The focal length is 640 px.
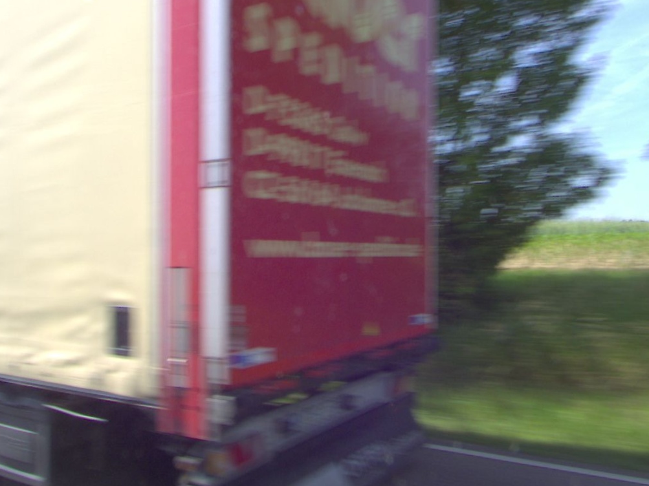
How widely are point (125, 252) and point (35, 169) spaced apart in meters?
0.82

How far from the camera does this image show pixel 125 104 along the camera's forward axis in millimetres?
2941

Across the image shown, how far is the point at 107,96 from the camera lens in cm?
303

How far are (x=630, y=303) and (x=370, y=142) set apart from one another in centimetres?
589

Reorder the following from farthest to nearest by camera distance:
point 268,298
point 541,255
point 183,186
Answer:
1. point 541,255
2. point 183,186
3. point 268,298

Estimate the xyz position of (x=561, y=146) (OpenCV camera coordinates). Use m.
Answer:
(3.06, -1.20, 8.53)

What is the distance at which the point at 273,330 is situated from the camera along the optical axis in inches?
99.3

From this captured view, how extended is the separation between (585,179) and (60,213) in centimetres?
693

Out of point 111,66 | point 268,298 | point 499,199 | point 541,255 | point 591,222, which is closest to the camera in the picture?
point 268,298

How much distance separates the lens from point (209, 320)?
2683mm

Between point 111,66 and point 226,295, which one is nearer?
point 226,295

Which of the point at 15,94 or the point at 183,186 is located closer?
the point at 183,186

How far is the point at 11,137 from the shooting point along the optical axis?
341 cm

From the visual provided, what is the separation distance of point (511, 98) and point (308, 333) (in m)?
7.58

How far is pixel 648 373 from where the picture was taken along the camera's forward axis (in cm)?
662

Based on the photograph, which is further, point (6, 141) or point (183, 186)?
point (6, 141)

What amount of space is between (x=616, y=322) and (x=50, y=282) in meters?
6.36

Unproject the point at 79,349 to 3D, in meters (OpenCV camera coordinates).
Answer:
(-1.22, 0.51, 3.09)

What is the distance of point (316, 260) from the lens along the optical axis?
266 cm

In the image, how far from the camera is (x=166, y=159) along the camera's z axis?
9.24 ft

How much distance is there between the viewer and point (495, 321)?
834cm

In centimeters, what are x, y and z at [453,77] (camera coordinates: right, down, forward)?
(86, -107, 438)

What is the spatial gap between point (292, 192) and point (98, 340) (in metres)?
1.39
